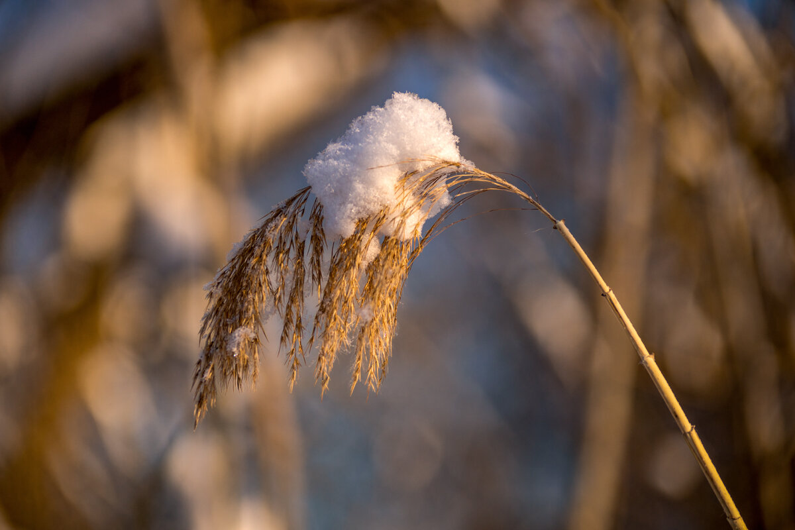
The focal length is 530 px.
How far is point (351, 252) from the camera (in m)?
0.271
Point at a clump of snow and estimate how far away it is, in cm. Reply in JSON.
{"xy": [381, 163], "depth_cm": 26.3}
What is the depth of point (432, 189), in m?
0.267
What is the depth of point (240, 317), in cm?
28.7
